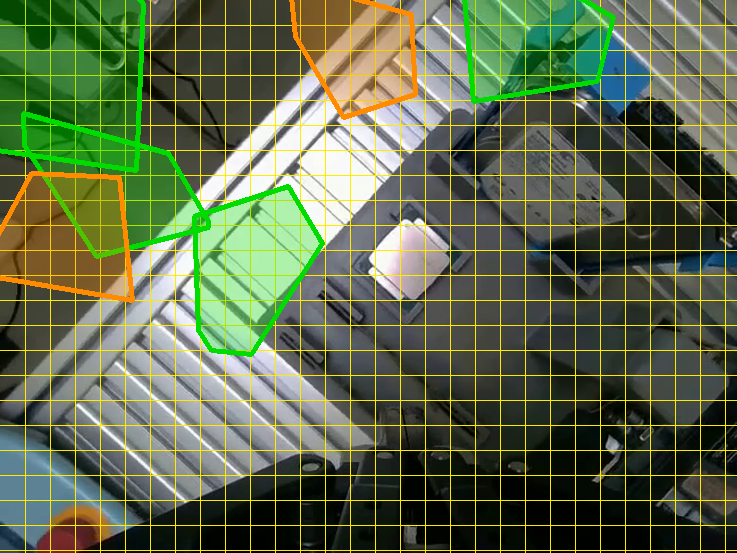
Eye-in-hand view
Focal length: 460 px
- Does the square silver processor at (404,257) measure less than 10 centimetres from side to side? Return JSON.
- {"answer": true}
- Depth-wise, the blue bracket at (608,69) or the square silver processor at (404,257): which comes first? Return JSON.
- {"answer": "blue bracket"}
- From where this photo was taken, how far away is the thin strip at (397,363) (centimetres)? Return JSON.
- {"answer_cm": 30.7}
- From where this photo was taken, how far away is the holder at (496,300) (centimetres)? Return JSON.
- {"answer_cm": 30.7}
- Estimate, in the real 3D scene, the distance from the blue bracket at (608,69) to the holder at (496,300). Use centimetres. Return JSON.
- {"answer_cm": 17.6}
